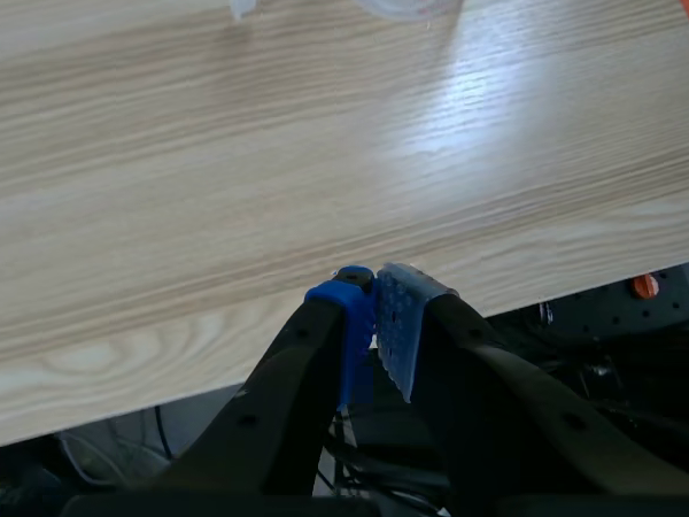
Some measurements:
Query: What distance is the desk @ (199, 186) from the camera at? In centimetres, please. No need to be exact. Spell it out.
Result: twenty-three centimetres
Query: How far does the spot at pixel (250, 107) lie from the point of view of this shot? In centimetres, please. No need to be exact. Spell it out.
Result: twenty-four centimetres
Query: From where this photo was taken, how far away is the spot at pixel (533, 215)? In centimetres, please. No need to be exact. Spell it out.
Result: twenty-two centimetres
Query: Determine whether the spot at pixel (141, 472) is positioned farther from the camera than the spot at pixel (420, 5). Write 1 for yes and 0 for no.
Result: 1
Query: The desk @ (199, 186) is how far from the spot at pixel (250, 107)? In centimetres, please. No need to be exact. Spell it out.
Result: five centimetres
